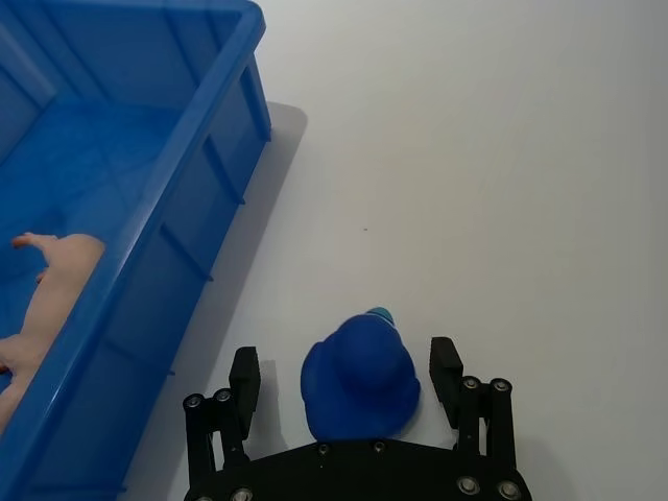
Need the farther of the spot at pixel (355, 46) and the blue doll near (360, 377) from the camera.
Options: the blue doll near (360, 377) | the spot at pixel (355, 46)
the spot at pixel (355, 46)
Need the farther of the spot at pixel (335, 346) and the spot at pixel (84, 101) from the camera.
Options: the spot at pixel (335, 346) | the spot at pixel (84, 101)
the spot at pixel (84, 101)
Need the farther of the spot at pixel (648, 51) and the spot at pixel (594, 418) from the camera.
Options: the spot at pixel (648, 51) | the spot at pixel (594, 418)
the spot at pixel (648, 51)
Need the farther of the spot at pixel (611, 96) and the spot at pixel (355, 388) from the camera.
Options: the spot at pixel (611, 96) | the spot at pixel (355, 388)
the spot at pixel (611, 96)
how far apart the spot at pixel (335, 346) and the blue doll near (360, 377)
0.014 m
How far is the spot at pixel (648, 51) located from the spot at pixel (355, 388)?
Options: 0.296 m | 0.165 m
0.296 m
